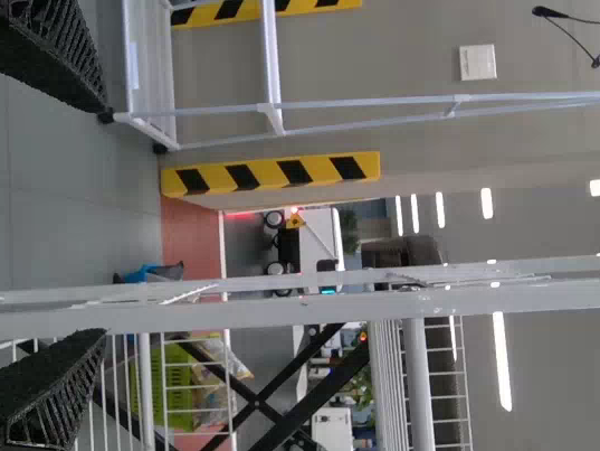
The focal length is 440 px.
what is distance of point (317, 65) to the camera
No need to be exact.
=> 5 ft.
If I'm looking through this camera, how far away is point (363, 77)? No need to be exact.
=> 5 ft.
From where this photo was taken, how far away is point (488, 167)? No need to be exact.
=> 5 ft.
In the actual world, point (334, 198) is how far from point (363, 77)? No need to be exact.
=> 2 ft.
